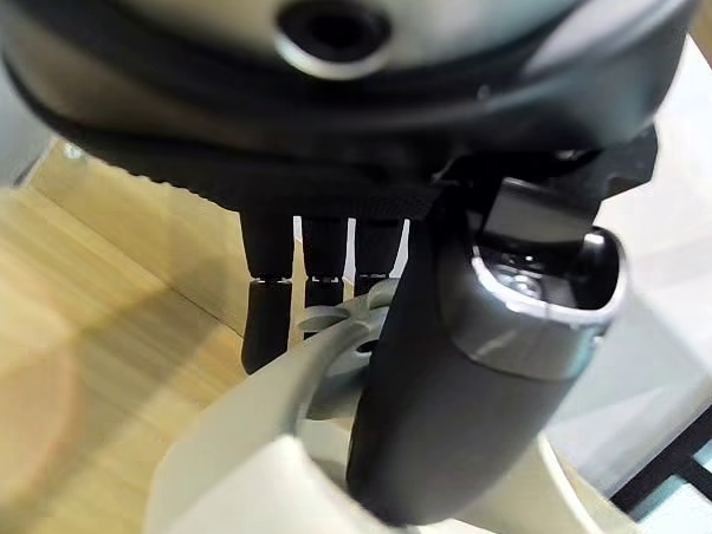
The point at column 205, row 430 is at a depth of 2.8 in.
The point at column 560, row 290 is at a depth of 2.1 in.
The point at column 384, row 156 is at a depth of 2.2 in.
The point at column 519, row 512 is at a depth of 3.2 in.
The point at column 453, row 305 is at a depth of 2.0 in.
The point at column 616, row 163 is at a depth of 2.4 in.
